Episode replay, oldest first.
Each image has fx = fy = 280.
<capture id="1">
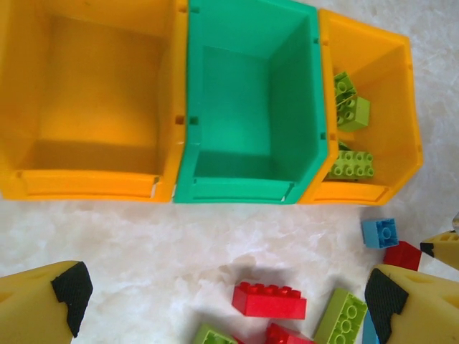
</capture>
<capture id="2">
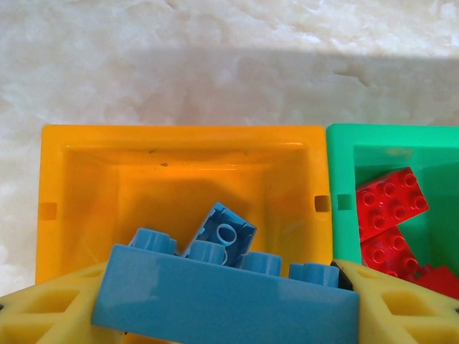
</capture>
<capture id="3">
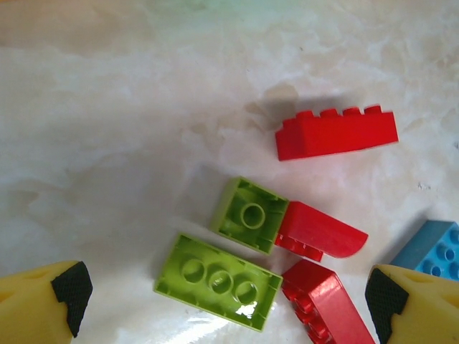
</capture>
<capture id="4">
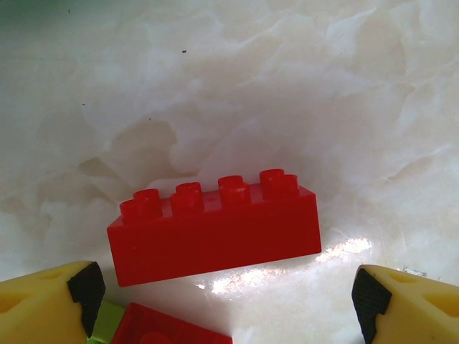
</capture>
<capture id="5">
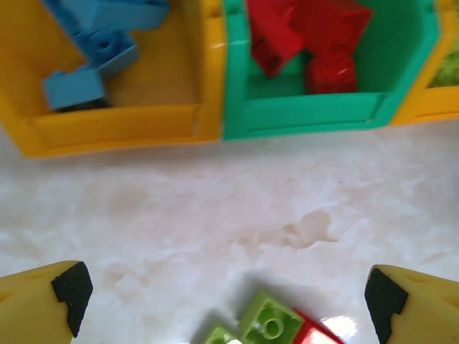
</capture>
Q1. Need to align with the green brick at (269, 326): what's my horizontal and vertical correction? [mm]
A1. In its own frame, the gripper should go toward the green brick at (269, 326) by 29 millimeters to the right and 106 millimeters down.

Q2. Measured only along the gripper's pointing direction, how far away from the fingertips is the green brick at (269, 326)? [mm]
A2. Ignoring sideways offset, the green brick at (269, 326) is ahead of the fingertips along the tool axis by 58 millimeters.

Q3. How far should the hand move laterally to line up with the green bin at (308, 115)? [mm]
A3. Relative to the jaws, the side-to-side position of the green bin at (308, 115) is 53 millimeters to the right.

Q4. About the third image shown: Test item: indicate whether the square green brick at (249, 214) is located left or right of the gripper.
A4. In the photo, the square green brick at (249, 214) is found to the right of the gripper.

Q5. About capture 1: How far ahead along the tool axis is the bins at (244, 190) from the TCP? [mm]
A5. Ignoring sideways offset, the bins at (244, 190) are ahead of the fingertips along the tool axis by 153 millimeters.

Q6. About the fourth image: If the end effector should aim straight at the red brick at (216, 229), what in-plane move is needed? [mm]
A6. To aim the arm at the red brick at (216, 229), jog it 3 millimeters to the left and 20 millimeters up.

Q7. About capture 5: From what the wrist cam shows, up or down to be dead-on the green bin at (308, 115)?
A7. Per the wrist feed, pointing the jaws at the green bin at (308, 115) needs a move up.

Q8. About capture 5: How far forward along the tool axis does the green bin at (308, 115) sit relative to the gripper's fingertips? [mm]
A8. Counting only the direction the gripper points, the green bin at (308, 115) is ahead of the jaw tips by 113 millimeters.

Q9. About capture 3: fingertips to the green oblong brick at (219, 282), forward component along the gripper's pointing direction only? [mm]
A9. The approach depth from the fingertips to the green oblong brick at (219, 282) is about 42 millimeters.

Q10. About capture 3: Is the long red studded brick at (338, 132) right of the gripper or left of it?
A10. In the photo, the long red studded brick at (338, 132) is found to the right of the gripper.

